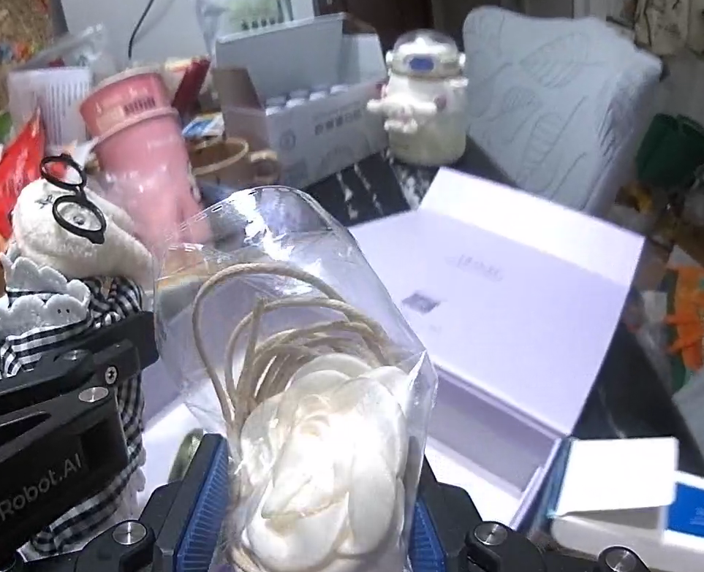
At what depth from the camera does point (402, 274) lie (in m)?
0.301

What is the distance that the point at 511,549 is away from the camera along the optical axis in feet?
0.225

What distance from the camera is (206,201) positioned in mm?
404

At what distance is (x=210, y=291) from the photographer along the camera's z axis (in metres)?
0.129

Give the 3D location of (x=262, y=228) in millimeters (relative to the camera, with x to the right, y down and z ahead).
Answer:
(-28, -18, 138)

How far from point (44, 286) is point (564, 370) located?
0.776 ft

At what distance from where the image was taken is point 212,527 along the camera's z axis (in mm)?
83

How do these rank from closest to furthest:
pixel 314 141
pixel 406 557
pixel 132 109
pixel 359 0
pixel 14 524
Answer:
pixel 14 524 → pixel 406 557 → pixel 132 109 → pixel 314 141 → pixel 359 0

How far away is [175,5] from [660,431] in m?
0.958

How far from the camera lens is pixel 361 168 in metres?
0.547

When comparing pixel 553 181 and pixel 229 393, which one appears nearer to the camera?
pixel 229 393

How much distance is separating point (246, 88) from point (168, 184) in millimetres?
160

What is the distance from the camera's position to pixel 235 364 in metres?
0.120

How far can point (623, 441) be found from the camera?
14.7 centimetres

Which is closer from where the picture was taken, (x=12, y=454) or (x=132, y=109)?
(x=12, y=454)

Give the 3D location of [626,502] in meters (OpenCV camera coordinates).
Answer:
(0.100, 0.074, 0.125)

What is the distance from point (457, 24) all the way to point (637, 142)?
3.193 meters
